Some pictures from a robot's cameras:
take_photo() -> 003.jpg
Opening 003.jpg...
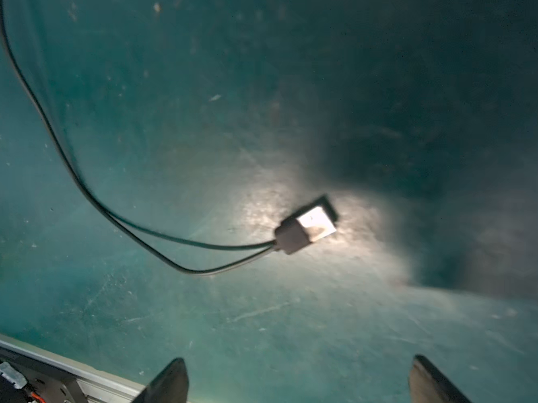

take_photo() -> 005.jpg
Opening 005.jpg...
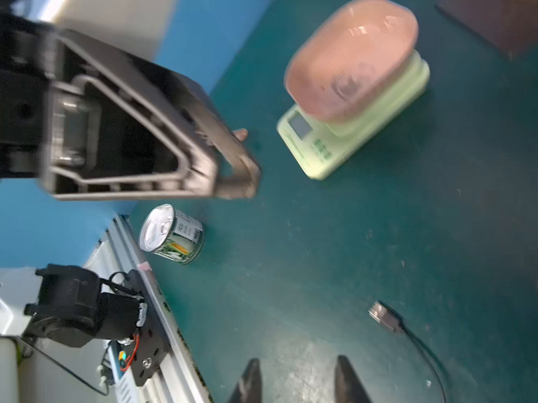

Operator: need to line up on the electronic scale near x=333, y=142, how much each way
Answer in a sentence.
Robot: In the wrist camera view, aligning the jaws with the electronic scale near x=333, y=142 takes a move of 2.0 in to the right and 0.8 in up.
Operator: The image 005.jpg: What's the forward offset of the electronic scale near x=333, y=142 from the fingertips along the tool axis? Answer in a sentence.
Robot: Ignoring sideways offset, the electronic scale near x=333, y=142 is ahead of the fingertips along the gripper's pointing direction by 11.5 in.
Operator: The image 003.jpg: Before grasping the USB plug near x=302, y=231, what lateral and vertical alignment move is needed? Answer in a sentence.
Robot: For a straight-on approach to the USB plug near x=302, y=231, shift the end effector 0.2 in to the right and 1.3 in up.
